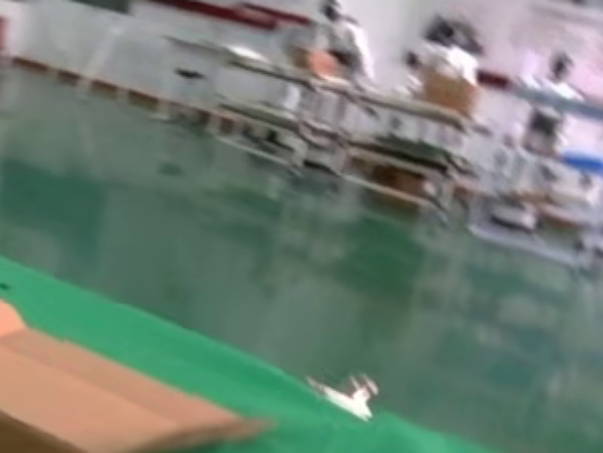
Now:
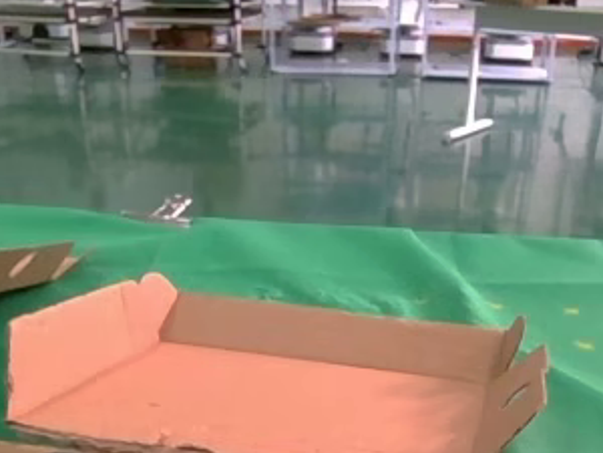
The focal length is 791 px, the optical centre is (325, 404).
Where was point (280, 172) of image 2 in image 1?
[448, 328]
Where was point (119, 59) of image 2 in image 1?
[333, 180]
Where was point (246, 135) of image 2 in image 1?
[423, 280]
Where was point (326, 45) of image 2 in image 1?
[526, 221]
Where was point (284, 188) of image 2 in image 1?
[447, 345]
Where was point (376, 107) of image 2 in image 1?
[557, 293]
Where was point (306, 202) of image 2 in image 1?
[465, 366]
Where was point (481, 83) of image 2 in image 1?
out of view
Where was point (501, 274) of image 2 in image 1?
out of view
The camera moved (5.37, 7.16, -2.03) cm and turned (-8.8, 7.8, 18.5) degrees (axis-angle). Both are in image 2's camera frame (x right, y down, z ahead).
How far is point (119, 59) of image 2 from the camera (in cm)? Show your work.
Match in image 1: (333, 180)
Lens distortion: small
Corrected for the turn = (333, 180) rotated by (8.8, -7.8, -18.5) degrees = (126, 67)
Shift in y = 67 − 59 = 8 px, too small to triangulate
Depth by eye ≈ 477.0 cm
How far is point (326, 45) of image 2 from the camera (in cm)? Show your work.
Match in image 1: (526, 221)
Lens distortion: small
Corrected for the turn = (526, 221) rotated by (8.8, -7.8, -18.5) degrees = (334, 54)
Shift in y = 54 − 45 = 9 px, too small to triangulate
Depth by eye ≈ 464.3 cm
